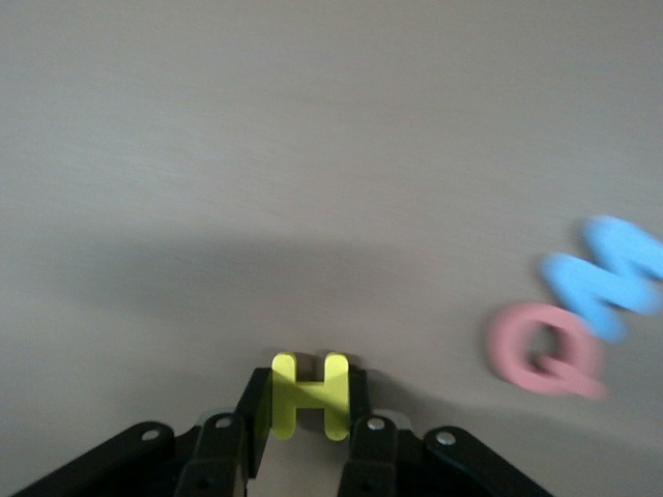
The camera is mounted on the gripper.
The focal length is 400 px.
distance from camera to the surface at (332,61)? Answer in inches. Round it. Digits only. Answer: 6
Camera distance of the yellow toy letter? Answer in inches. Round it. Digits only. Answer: 6
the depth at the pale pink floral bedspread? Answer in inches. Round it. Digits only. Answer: not visible
